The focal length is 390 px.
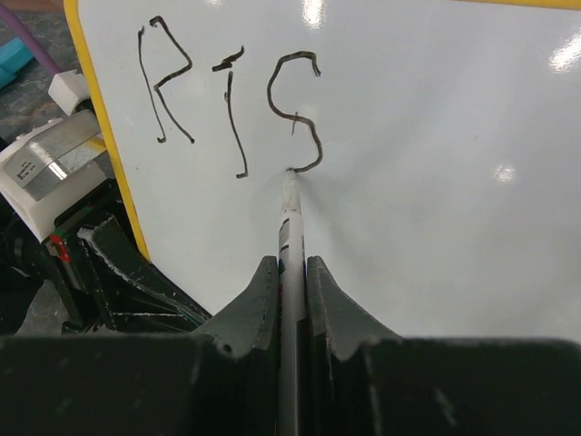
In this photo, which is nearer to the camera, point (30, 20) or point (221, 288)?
point (221, 288)

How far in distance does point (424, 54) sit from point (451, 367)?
130mm

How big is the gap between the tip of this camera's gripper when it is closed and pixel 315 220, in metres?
0.05

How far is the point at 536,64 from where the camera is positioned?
0.13m

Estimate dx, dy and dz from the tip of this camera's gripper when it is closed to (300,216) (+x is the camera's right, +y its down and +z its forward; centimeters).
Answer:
(0.1, -1.8, 0.2)

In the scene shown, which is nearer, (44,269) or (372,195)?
(372,195)

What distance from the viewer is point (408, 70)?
140mm

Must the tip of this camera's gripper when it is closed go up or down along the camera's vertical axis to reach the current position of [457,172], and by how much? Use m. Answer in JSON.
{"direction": "up", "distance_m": 0.036}

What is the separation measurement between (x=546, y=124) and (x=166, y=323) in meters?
0.26

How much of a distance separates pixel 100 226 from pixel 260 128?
0.12m

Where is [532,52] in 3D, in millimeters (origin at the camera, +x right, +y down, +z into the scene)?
(79, -54, 125)

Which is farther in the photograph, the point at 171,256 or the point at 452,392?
the point at 171,256

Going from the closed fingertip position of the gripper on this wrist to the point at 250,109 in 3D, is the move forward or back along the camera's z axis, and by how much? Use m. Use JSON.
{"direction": "forward", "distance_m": 0.020}

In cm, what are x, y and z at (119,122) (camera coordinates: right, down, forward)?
(-8.5, -4.8, 19.7)

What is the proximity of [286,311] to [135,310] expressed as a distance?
21.1 centimetres

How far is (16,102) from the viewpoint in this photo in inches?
16.04

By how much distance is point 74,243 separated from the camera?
0.23 meters

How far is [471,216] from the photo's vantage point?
0.544 ft

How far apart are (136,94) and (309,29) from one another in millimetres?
89

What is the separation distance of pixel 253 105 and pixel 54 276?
0.17 meters

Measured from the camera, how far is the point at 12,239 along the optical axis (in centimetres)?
25.5

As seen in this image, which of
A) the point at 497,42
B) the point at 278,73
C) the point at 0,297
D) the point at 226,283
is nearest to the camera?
the point at 497,42

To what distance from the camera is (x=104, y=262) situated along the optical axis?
0.23 m

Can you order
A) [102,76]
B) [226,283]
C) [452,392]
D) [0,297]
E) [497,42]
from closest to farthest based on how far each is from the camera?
[452,392], [497,42], [102,76], [226,283], [0,297]

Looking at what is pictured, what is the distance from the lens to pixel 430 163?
6.22 inches

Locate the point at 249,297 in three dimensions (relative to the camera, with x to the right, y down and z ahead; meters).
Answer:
(-0.010, 0.020, 0.100)

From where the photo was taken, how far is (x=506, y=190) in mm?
154
